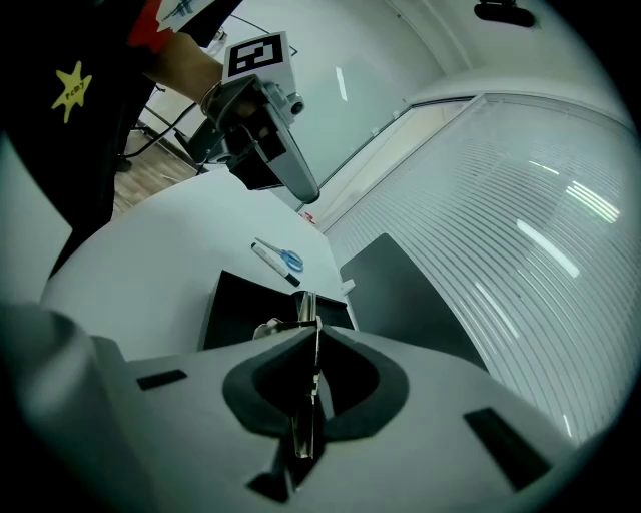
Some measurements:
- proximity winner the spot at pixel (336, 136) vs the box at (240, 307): box at (240, 307)
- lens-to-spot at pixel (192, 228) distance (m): 0.23
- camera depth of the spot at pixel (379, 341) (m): 0.08
